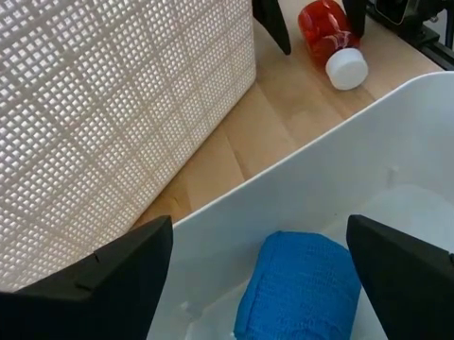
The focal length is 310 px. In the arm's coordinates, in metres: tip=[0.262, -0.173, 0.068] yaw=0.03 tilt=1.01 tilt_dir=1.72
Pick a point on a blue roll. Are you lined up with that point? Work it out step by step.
Blue roll: pixel (296, 289)
Going straight down, the gripper lands at: (272, 266)
Gap right in the picture ≈ 0.010 m
Gap up in the picture ≈ -0.011 m
Picture right, in the arm's axes = (cos(yaw), sin(yaw)) = (cos(0.03), sin(0.03)) = (1.000, 0.030)
Picture up, in the arm's axes = (-sin(yaw), cos(yaw)) = (-0.030, 1.000)
Move = gap right × picture right + gap up × picture up = 0.010 × (1.000, 0.030) + (-0.011) × (-0.030, 1.000) = (0.010, -0.011) m
Target = tip + move = (0.262, -0.173) + (0.010, -0.011) = (0.272, -0.184) m
Distance to move = √(0.010² + (-0.011)²) = 0.015 m
Lined up (within 0.02 m)? 0.015 < 0.02, so yes
